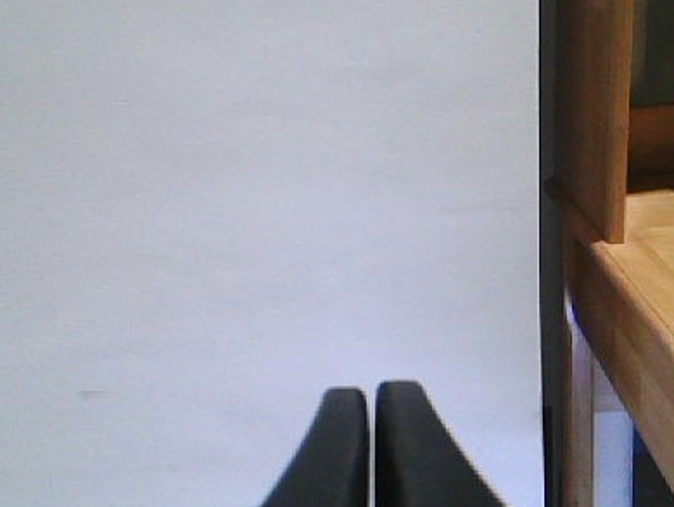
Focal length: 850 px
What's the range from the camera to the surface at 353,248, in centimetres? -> 82.3
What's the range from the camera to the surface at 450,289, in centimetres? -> 83.6
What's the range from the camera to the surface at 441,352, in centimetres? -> 86.1
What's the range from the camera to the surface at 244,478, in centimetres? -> 92.4
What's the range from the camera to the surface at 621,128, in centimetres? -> 77.1
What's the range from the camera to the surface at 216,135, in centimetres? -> 78.8
